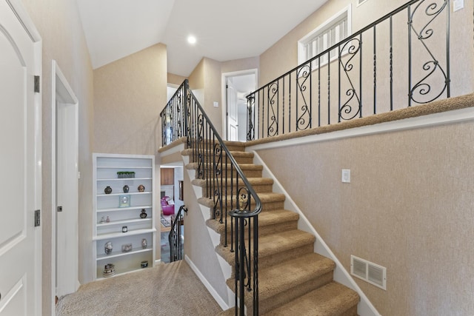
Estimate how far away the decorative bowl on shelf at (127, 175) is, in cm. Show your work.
Edges: (117, 174), (135, 174)
Real size ≈ 37.9 cm
Size in the image = 135 − 117 = 18 px
Focal length ≈ 200 px
Distance = focal length × real size ÷ size in the image = 200 × 37.9 ÷ 18 = 421.1 cm
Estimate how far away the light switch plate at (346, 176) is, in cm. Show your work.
Edges: (346, 168), (345, 183)
Real size ≈ 14.1 cm
Size in the image = √((346 − 345)² + (183 − 168)²) = 15 px
Distance = focal length × real size ÷ size in the image = 200 × 14.1 ÷ 15 = 188.0 cm
